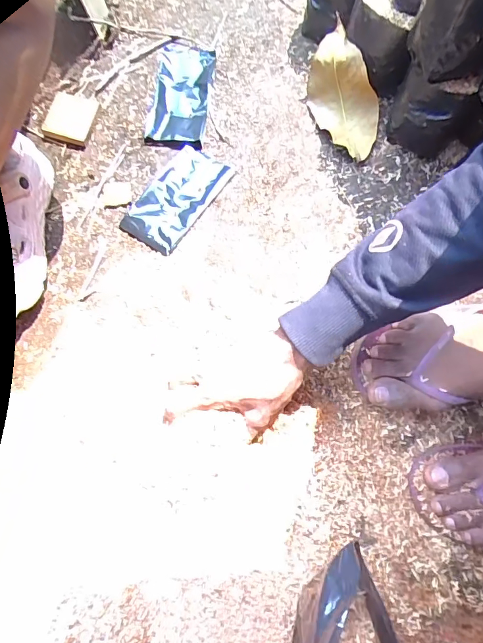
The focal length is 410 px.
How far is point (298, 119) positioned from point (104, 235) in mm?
308

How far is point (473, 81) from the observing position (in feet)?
1.460

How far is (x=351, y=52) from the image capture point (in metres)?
0.514

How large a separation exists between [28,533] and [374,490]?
1.144 ft

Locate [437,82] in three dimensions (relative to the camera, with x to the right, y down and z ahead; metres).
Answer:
(0.216, -0.263, 0.449)

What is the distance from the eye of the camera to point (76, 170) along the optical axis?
52.5cm

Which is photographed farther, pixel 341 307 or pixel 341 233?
pixel 341 233

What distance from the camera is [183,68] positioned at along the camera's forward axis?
1.866ft

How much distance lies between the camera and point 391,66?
0.519 metres

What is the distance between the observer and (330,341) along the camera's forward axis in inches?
14.15

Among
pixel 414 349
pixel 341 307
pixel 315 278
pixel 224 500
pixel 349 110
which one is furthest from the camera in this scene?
pixel 349 110

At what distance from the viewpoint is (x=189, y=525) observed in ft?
1.298

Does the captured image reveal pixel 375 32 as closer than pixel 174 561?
No

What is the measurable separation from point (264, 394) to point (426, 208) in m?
0.209

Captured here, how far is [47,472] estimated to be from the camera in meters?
0.414

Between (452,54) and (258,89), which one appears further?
(258,89)

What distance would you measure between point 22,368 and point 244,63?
509 millimetres

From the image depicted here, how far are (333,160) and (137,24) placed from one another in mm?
351

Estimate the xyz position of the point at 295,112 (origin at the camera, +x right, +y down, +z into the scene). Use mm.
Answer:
(76, -292, 568)

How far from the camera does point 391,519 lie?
0.435 m

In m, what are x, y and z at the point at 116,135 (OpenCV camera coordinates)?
(-0.166, -0.249, 0.544)

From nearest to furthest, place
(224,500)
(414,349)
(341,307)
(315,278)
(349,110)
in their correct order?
(341,307) → (224,500) → (414,349) → (315,278) → (349,110)

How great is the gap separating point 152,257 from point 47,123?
9.24 inches
